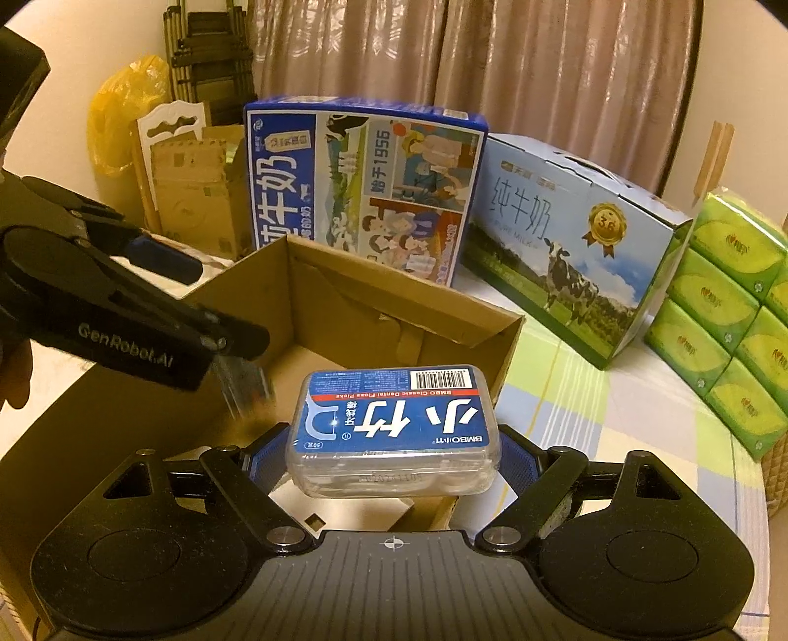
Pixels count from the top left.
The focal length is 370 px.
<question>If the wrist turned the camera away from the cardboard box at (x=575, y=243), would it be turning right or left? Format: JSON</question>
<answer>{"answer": "left"}</answer>
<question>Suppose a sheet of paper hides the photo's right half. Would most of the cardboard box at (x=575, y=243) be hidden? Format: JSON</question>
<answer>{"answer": "yes"}</answer>
